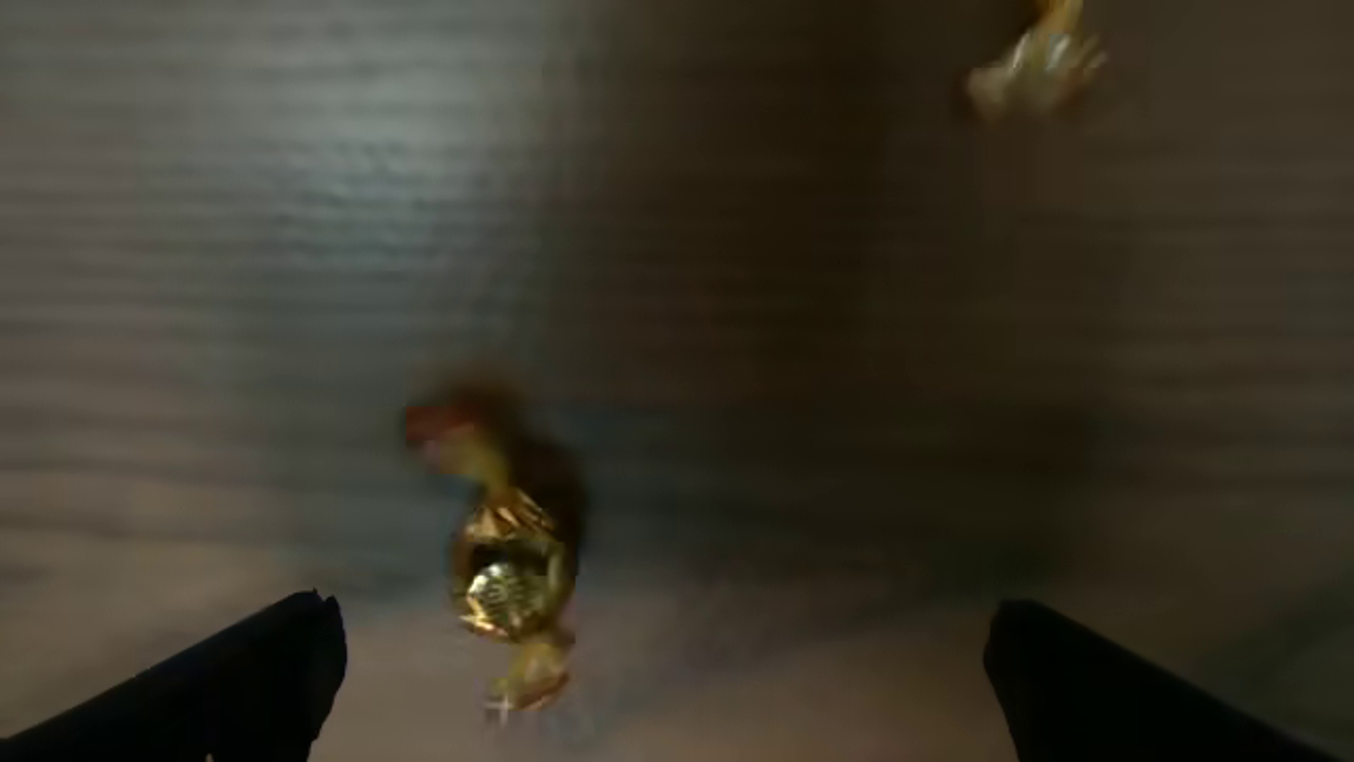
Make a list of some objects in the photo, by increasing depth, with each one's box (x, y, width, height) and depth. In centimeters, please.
- gold wrapped candy: [967, 0, 139, 121], 10.0 cm
- gold wrapped candy: [406, 406, 172, 316], 10.8 cm

